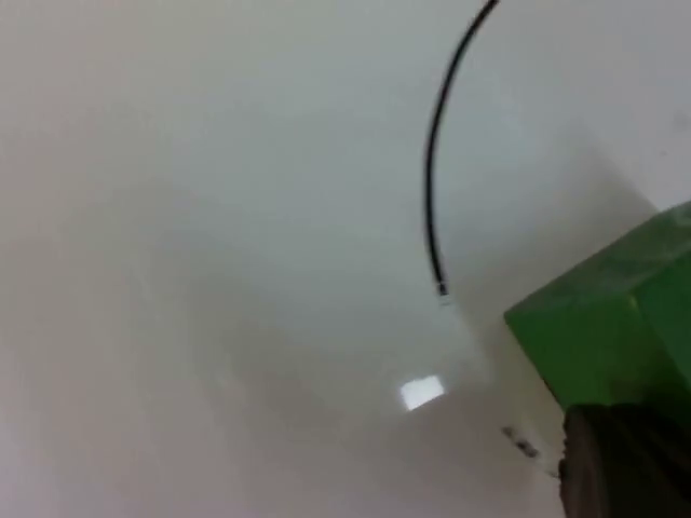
Query: Quick check: how far is point (200,123) from the green cube at (610,336)?
1) 6.6cm
2) 10.0cm
Result: 2) 10.0cm
Query: Quick check: how far is point (348,426) from point (269,401)?
1) 3.2cm
2) 1.9cm
Result: 2) 1.9cm
Query: Quick check: how far is point (273,397) from point (586,330)?
1) 6.8cm
2) 4.8cm
3) 13.4cm
4) 9.5cm
Result: 1) 6.8cm
Query: Quick check: how far is point (551,428) from point (38,450)?
1) 11.3cm
2) 5.2cm
Result: 1) 11.3cm
